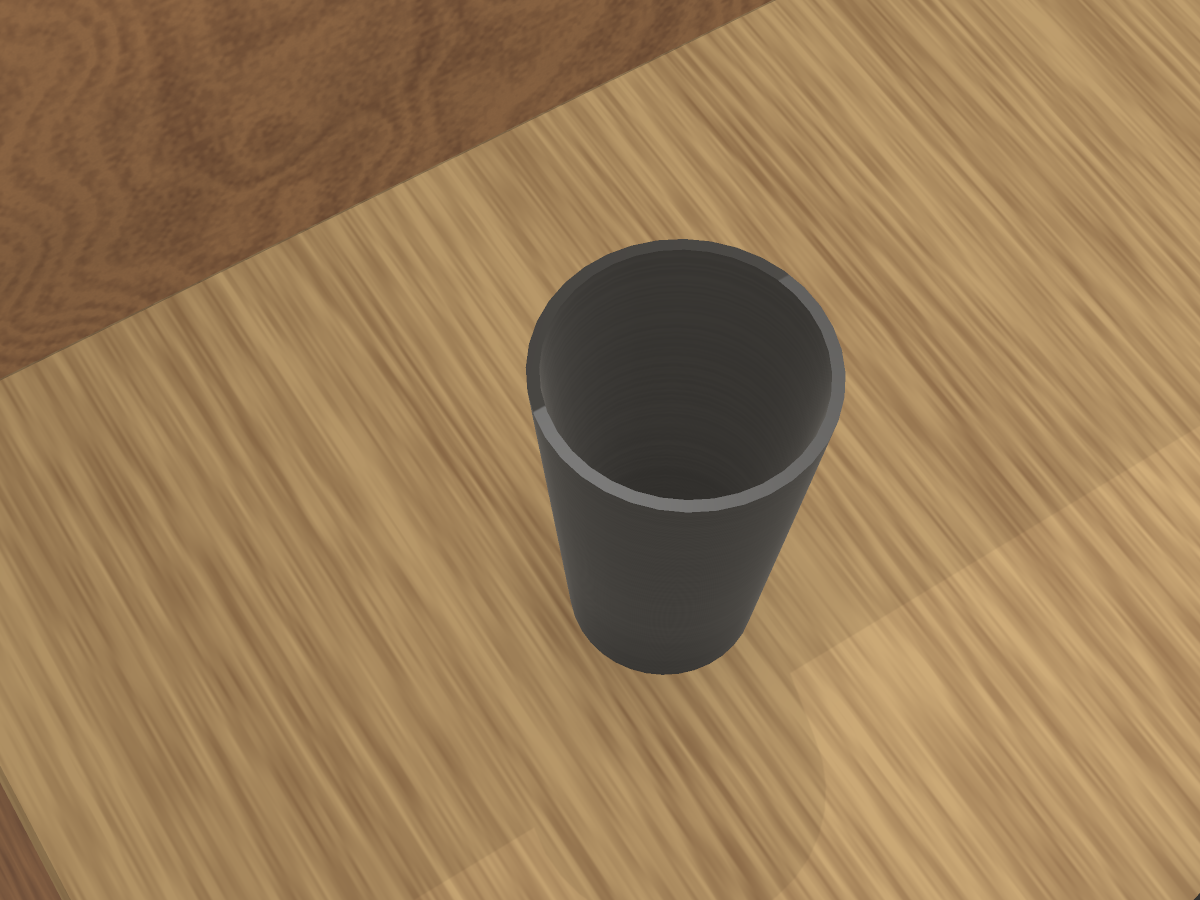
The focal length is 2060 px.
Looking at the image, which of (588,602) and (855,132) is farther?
(855,132)

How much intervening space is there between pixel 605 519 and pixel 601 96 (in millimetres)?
221

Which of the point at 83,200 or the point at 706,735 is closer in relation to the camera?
the point at 706,735

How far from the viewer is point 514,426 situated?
0.58 m

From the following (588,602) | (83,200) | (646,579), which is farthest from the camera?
(83,200)

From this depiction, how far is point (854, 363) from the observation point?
593 millimetres

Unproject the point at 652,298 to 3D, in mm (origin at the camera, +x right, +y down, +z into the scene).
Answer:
(12, -36, 487)

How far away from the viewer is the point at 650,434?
0.53 meters

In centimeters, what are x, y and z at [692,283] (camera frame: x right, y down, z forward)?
(2.2, -3.9, 48.3)

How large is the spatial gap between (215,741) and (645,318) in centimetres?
15.9

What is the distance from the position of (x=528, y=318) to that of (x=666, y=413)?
0.283 ft

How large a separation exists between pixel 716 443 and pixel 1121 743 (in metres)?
0.13

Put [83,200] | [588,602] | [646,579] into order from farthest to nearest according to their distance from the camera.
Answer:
1. [83,200]
2. [588,602]
3. [646,579]

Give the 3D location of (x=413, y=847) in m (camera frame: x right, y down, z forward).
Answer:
(-0.047, 0.100, 0.520)

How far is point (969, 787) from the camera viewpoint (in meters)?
0.53

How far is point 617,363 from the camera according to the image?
0.50 m

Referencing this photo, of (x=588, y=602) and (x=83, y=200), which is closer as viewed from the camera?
(x=588, y=602)

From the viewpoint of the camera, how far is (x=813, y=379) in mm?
474

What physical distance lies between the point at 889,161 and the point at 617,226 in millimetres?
87

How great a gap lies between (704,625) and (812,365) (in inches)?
3.05

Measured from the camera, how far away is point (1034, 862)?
521 millimetres

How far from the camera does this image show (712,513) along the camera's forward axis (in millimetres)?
442

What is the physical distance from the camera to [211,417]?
0.58 meters
